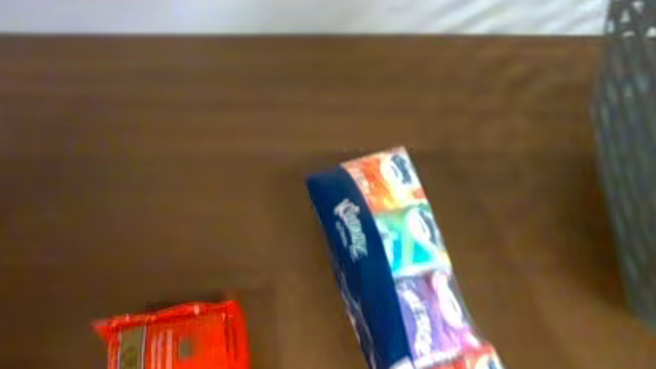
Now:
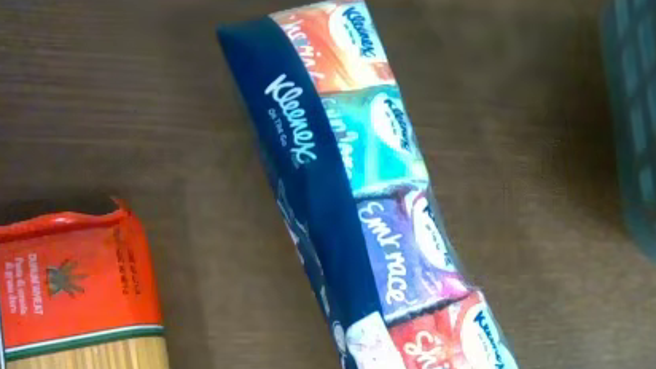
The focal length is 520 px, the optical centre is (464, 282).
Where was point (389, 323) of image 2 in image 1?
[417, 367]
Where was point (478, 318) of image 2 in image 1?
[488, 364]
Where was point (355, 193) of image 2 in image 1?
[394, 274]
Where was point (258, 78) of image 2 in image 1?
[330, 204]
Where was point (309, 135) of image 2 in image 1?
[362, 236]
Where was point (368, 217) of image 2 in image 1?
[402, 289]
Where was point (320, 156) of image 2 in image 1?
[370, 250]
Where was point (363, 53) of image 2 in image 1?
[403, 182]
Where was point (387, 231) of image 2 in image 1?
[416, 299]
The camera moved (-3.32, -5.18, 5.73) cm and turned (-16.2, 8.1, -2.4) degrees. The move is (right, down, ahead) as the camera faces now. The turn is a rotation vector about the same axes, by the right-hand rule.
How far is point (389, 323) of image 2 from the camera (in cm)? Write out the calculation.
In image 1: (417, 367)
Lens distortion: small
Corrected for the turn = (417, 367) rotated by (16.2, -8.1, 2.4) degrees = (341, 215)
Shift in y = 215 - 323 = -108 px
Pixels from centre = 215 - 282 = -67 px
Depth = (focal length * move down - pixels from centre * move ahead) / shift = (520 * (-5.18) - (-67) * 5.73) / (-108) = (-2693.6 - (-383.91)) / (-108) = -2309.69 / (-108) = 21.4 cm
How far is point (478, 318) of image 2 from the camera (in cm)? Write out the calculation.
In image 1: (488, 364)
Lens distortion: small
Corrected for the turn = (488, 364) rotated by (16.2, -8.1, 2.4) degrees = (414, 215)
Shift in y = 215 - 318 = -103 px
Pixels from centre = 215 - 282 = -67 px
Depth = (focal length * move down - pixels from centre * move ahead) / shift = (520 * (-5.18) - (-67) * 5.73) / (-103) = (-2693.6 - (-383.91)) / (-103) = -2309.69 / (-103) = 22.4 cm
